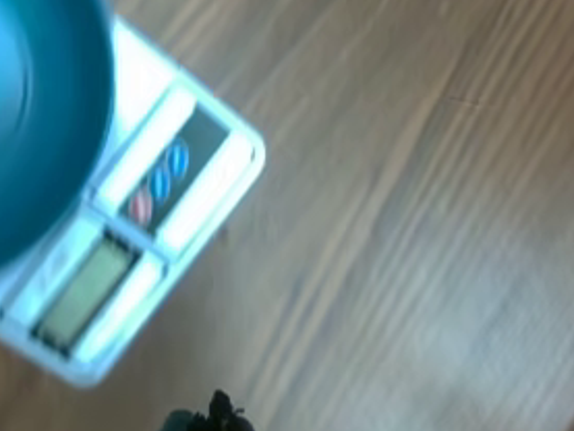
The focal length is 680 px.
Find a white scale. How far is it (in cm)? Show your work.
Location: (69, 305)
Edges: (25, 353), (197, 82)
Span in the image = √((197 − 25)² + (353 − 82)²) = 321 px
True span ≈ 15.7 cm
Depth = focal length × true span / span in the image = 680 × 15.7 / 321 = 33.3 cm
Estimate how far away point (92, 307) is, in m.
0.333
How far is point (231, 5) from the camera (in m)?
0.347
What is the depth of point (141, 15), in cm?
33.9
